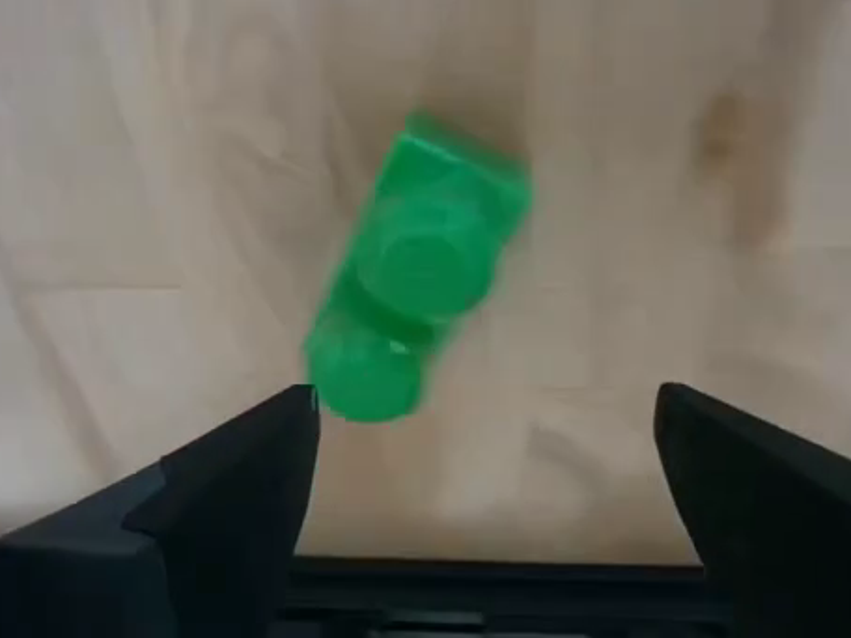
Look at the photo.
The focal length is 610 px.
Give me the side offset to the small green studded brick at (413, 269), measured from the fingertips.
Just about 0.015 m to the left.
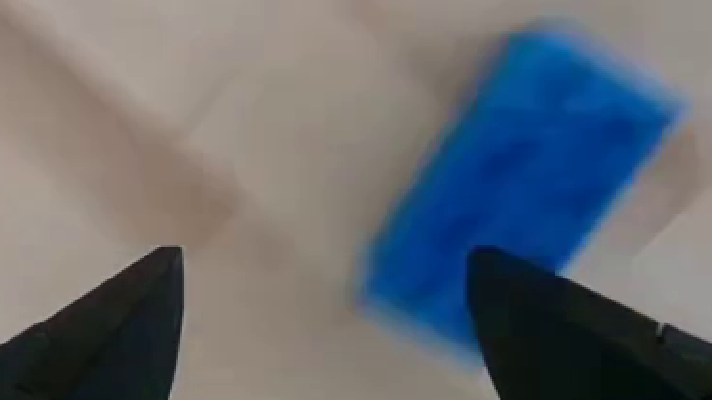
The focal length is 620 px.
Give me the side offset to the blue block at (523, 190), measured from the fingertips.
Just about 0.038 m to the right.
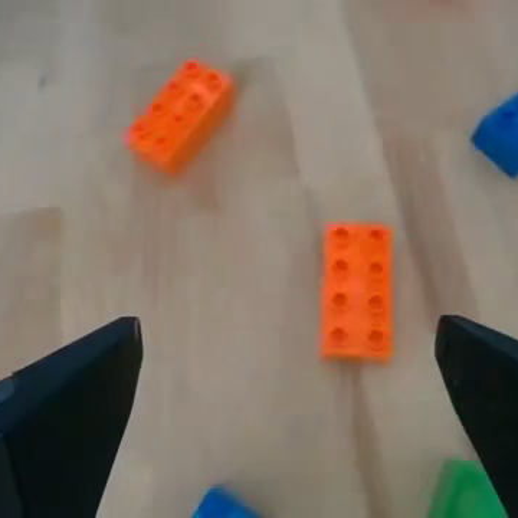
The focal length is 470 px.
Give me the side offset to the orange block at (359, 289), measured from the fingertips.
Just about 0.041 m to the right.
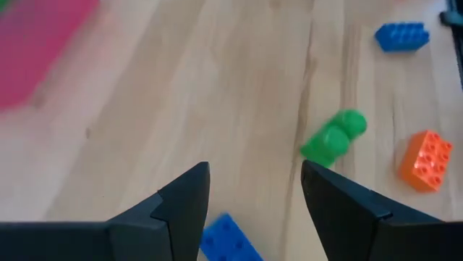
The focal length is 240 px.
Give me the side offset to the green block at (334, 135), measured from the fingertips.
Just about 0.082 m to the right.
